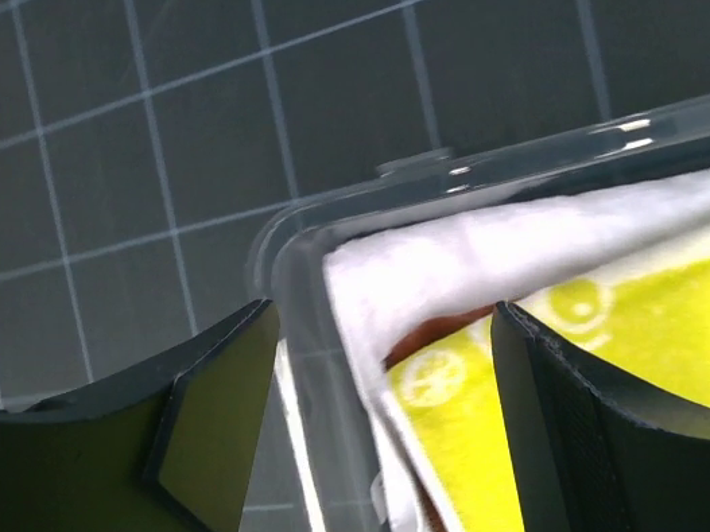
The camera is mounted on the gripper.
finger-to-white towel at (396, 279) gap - 157 millimeters
